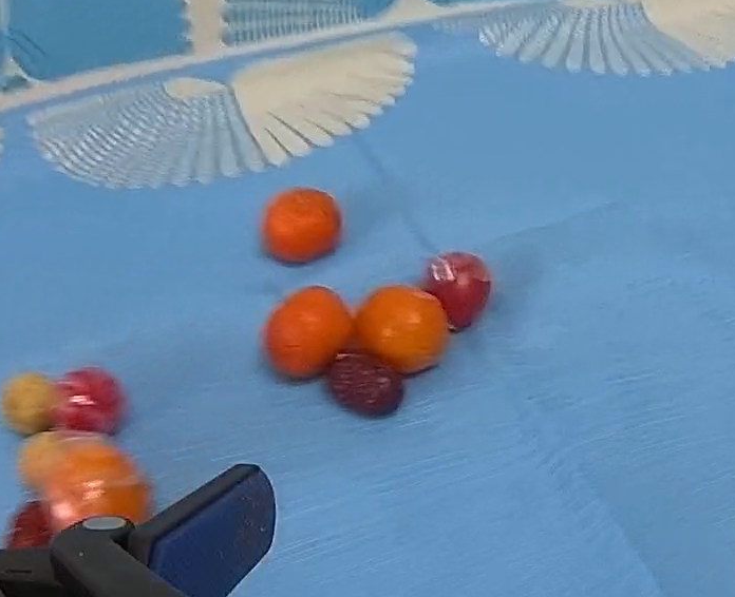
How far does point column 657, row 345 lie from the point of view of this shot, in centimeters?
29.9 cm
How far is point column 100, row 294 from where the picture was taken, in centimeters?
37.9 cm
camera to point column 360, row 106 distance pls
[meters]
0.481 m
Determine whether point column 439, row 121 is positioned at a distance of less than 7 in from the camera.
no
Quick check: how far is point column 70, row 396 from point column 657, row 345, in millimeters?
235 mm
